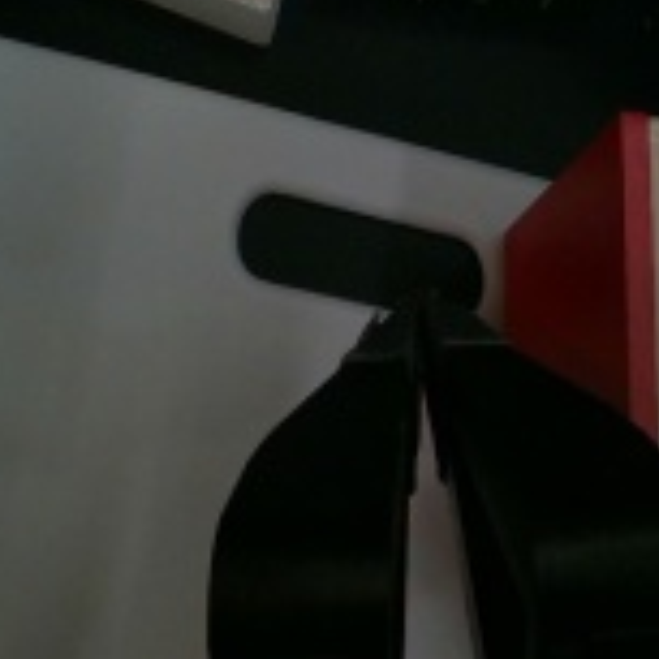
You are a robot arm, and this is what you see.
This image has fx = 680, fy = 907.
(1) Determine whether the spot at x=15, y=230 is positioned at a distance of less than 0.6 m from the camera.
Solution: Yes.
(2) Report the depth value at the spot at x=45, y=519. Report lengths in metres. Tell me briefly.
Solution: It's about 0.234 m away.
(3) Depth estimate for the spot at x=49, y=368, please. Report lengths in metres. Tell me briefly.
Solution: 0.239 m.
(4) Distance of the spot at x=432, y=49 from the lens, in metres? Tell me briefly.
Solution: About 0.264 m from the camera.
